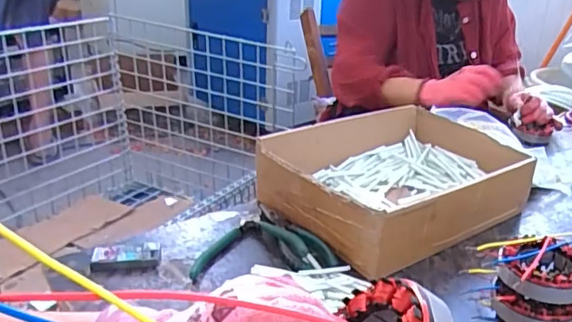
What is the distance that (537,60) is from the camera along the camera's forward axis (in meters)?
1.939

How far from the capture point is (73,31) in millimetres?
1593

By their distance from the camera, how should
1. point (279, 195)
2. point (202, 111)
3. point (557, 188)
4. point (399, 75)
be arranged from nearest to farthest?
point (279, 195)
point (557, 188)
point (399, 75)
point (202, 111)

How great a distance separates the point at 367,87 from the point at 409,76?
94 mm

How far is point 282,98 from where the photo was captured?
1461 mm

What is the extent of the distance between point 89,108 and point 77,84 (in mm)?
93

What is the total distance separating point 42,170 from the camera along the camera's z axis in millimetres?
1692

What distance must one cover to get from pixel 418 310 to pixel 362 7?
100.0 centimetres

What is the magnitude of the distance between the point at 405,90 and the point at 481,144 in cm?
32.1

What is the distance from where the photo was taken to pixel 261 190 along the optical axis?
0.756 meters

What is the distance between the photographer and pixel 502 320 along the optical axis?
508 mm

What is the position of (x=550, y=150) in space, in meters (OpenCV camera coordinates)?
(0.497, -0.022, 1.001)

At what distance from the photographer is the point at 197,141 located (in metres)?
1.686

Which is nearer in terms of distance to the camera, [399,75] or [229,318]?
[229,318]

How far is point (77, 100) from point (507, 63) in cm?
113.2

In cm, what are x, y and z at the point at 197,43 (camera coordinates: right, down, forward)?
(-21.2, -29.3, 150.0)

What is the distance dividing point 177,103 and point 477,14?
85.3 centimetres

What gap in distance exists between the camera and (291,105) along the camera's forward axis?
1466mm

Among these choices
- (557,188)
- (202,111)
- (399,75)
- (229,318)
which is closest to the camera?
(229,318)

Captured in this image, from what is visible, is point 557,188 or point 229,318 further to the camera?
point 557,188

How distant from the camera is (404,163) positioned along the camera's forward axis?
851mm

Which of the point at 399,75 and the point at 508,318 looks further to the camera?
the point at 399,75

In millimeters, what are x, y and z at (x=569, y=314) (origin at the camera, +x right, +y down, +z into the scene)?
(260, 141, 480)
